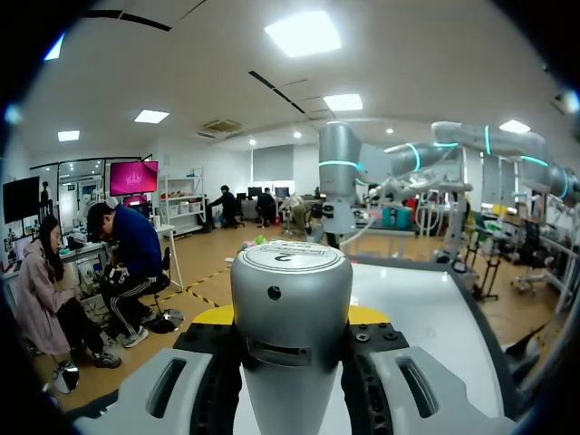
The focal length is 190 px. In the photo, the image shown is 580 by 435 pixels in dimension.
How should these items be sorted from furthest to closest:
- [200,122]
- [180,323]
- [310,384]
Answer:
1. [200,122]
2. [180,323]
3. [310,384]

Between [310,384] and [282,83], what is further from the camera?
[282,83]

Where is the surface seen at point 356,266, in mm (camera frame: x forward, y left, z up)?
(718, -244, -168)

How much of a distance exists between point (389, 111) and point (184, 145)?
16.025 ft

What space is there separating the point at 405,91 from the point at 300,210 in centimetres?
302.8

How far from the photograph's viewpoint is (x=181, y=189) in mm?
4251

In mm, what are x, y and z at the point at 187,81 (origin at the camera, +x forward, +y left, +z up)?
(1741, 1457, 1941)

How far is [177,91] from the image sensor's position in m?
1.91

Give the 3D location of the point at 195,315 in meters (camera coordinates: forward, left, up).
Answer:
(1.428, 0.901, -0.829)

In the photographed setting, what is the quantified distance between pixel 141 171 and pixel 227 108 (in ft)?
6.89

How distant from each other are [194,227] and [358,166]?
4840 mm

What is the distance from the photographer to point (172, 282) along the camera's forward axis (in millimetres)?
1891

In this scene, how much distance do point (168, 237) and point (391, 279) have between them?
4.79 meters

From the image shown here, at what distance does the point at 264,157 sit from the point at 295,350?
5.86 m

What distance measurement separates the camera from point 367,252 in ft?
8.89

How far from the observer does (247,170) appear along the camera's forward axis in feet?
19.17

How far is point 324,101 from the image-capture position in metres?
2.85

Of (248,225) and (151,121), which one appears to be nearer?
(151,121)

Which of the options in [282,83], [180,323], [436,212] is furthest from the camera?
[436,212]

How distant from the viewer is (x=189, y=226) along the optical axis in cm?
441.0

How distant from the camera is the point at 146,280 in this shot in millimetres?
1010

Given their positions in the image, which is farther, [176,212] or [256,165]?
[256,165]

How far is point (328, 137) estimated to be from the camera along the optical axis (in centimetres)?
43.6
